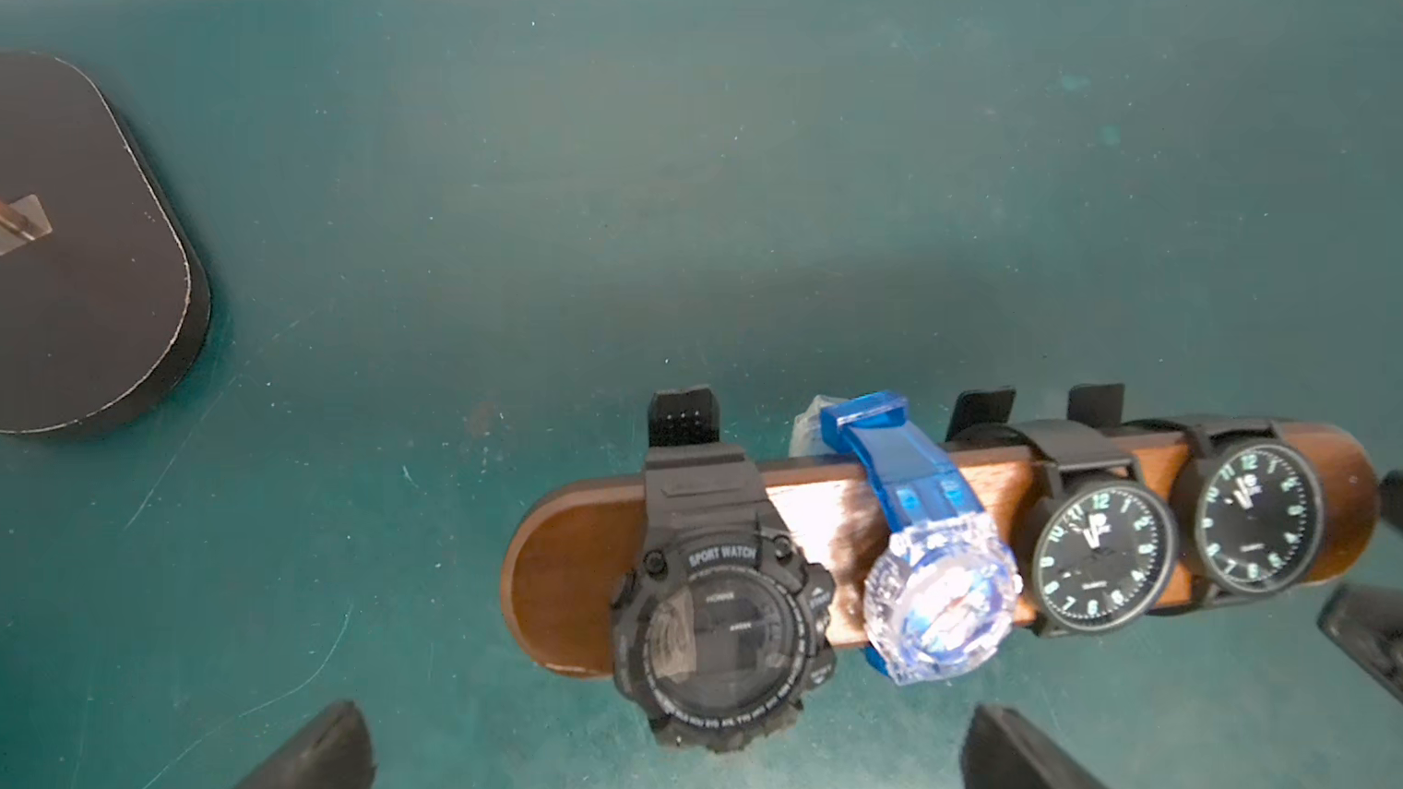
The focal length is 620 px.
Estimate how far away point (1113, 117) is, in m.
0.401
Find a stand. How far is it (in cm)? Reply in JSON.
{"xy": [568, 564], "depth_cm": 15.6}
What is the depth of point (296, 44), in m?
0.371
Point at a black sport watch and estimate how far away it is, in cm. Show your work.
Location: (723, 626)
Endpoints: (631, 570), (826, 570)
Apparent size = 826 - 631 = 195 px
Physical size ≈ 4.3 cm
Distance = focal length × physical size / apparent size = 620 × 4.3 / 195 = 13.7 cm
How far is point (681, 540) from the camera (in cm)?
13.7
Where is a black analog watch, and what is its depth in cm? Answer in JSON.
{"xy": [1102, 558], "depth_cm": 15.6}
